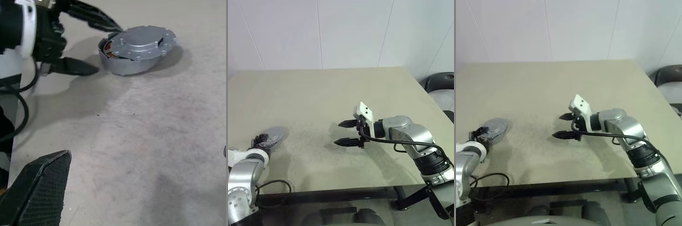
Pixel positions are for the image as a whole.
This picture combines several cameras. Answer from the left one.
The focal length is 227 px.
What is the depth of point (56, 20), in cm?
25.0
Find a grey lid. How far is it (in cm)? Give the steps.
Location: (141, 41)
Opposite edges: (112, 45), (175, 40)
Apparent size = √((175 − 112)² + (45 − 40)²) = 63 px
True size ≈ 8.5 cm
Depth = focal length × true size ÷ apparent size = 227 × 8.5 ÷ 63 = 30.6 cm
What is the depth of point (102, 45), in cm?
31.4
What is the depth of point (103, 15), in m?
0.290
